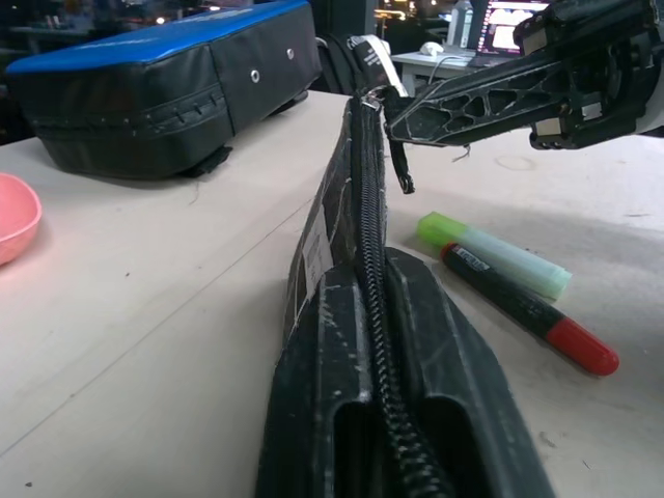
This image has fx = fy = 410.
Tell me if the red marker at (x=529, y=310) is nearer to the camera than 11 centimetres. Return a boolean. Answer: False
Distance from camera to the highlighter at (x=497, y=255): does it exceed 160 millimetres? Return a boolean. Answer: True
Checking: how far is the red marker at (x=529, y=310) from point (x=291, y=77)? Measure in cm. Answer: 41.2
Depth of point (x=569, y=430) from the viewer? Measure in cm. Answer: 18.3
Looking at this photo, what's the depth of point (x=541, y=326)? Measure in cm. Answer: 23.2
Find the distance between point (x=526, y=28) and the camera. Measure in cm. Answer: 18.1
